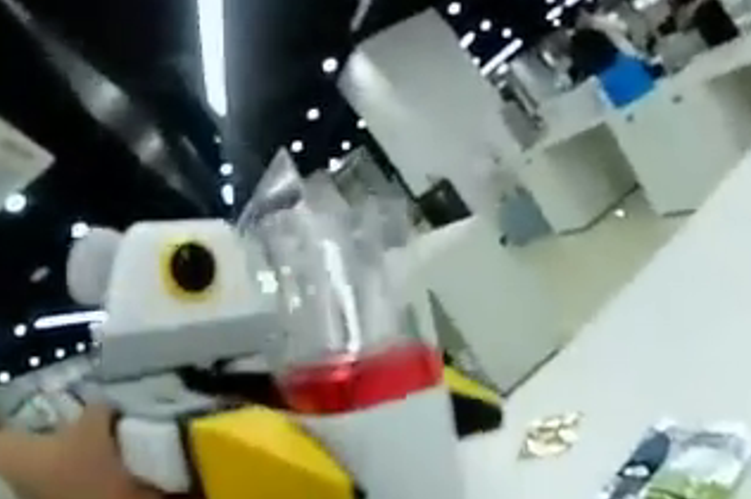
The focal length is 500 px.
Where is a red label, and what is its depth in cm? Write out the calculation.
Position in the image: (345, 383)
Opposite edges: (283, 395), (440, 367)
Size in the image = √((440 - 283)² + (395 - 367)²) = 159 px
Actual size ≈ 3.8 cm
Distance from the camera = focal length · actual size / size in the image = 500 · 3.8 / 159 = 11.9 cm
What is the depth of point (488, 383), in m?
2.213
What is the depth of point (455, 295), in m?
2.097
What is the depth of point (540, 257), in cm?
361.8
